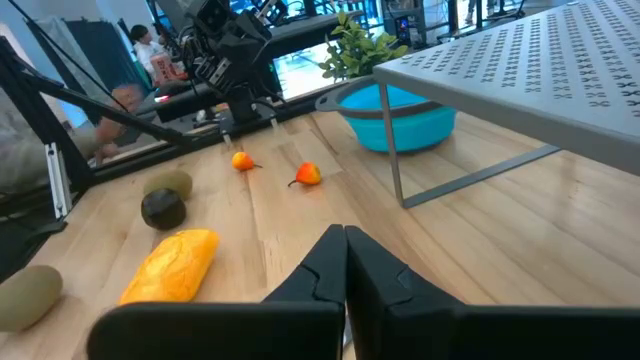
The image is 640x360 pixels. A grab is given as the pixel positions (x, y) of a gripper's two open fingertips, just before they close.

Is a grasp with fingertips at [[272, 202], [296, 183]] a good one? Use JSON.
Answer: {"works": false, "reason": "finger_hits_object"}

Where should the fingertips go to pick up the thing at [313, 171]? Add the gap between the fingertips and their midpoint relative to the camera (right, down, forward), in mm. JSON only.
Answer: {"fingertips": [[297, 189], [321, 171]], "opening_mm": 49, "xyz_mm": [-11, -3, 450]}

